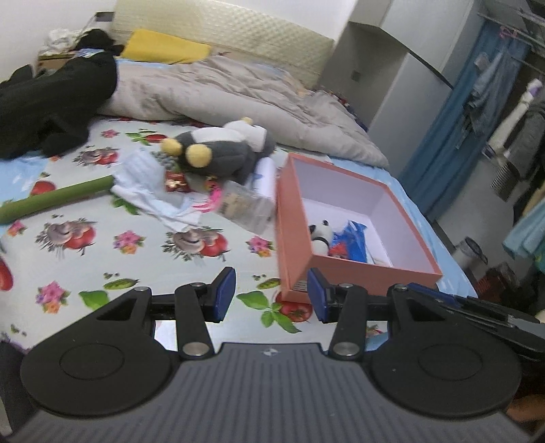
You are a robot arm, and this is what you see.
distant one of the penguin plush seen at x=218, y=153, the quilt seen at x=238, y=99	the quilt
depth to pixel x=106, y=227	40.2 cm
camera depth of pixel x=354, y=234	53.0 cm
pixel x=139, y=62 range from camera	131.9 cm
